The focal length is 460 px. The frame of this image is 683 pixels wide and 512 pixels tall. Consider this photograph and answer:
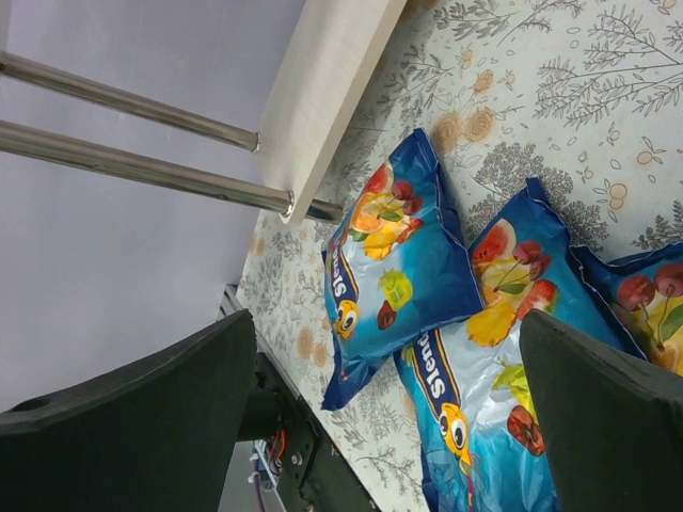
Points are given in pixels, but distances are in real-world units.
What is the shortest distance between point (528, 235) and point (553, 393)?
209 mm

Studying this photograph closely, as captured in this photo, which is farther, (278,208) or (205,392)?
(278,208)

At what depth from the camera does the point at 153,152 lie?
0.715m

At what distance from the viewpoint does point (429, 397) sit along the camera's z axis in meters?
0.319

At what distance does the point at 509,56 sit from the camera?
363mm

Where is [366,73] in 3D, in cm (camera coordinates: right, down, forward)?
(2.5, -17.4, 44.0)

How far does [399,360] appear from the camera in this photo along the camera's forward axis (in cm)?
37.0

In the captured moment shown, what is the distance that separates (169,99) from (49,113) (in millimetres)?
149

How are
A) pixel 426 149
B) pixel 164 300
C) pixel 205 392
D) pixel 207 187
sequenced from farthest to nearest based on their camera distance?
pixel 164 300
pixel 207 187
pixel 426 149
pixel 205 392

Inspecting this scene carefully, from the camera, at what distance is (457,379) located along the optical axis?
0.292 metres

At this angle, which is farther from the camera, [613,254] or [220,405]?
[613,254]

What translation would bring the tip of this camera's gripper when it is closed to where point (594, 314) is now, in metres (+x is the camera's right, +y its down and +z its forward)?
(0.120, 0.011, 0.084)

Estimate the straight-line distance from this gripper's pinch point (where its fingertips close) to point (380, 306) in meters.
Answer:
0.238

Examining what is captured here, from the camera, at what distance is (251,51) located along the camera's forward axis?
722 mm

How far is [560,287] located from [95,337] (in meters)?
0.743

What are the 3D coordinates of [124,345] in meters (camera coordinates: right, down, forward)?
(-0.358, 0.149, 0.803)

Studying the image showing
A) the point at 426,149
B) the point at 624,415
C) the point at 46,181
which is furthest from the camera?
the point at 46,181

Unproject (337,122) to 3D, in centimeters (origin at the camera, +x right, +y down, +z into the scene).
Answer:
(-0.3, -13.2, 46.1)

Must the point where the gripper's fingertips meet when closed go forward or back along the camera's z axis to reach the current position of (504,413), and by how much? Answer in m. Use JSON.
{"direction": "forward", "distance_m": 0.114}

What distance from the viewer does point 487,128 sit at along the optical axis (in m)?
0.372

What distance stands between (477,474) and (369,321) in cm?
15.4

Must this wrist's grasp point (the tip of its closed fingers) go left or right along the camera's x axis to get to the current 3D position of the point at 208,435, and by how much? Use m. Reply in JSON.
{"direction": "left", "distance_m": 0.047}

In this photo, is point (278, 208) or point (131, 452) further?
point (278, 208)

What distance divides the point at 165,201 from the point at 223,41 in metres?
0.256

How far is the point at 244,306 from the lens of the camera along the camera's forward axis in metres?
0.754

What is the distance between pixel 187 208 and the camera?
76.8cm

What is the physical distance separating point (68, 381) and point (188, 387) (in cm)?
80.7
